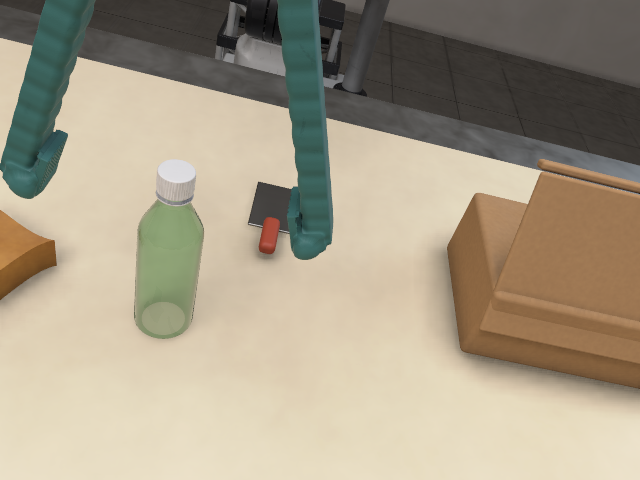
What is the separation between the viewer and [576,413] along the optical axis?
0.582 meters

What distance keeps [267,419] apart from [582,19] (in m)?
3.588

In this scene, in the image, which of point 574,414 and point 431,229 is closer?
point 574,414

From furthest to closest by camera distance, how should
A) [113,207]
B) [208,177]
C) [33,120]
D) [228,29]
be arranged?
[228,29] > [208,177] > [113,207] > [33,120]

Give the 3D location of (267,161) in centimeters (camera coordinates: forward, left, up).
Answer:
(76.2, 6.7, 10.0)

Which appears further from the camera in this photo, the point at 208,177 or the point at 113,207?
the point at 208,177

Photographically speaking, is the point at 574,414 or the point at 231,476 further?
the point at 574,414

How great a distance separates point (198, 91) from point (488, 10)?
3.021 metres

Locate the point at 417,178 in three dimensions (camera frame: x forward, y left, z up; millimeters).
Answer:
(814, -133, 84)

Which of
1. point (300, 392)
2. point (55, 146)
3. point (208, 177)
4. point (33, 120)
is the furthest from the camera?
point (208, 177)

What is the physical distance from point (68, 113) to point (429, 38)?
305.3cm

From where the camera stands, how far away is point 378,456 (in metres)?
0.499

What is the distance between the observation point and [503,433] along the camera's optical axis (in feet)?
1.787

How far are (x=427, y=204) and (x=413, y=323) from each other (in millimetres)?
211

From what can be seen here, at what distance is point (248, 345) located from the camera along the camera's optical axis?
54.9 cm

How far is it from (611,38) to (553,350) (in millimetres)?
3482

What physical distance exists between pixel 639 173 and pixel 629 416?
1.773 feet

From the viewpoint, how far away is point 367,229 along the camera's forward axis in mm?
711

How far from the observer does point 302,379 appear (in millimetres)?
536

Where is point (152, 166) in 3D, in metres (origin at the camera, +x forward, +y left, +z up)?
(0.702, 0.197, 0.086)

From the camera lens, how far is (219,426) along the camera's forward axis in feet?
1.591

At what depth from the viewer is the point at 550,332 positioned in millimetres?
566

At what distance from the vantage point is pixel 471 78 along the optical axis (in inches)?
125.69
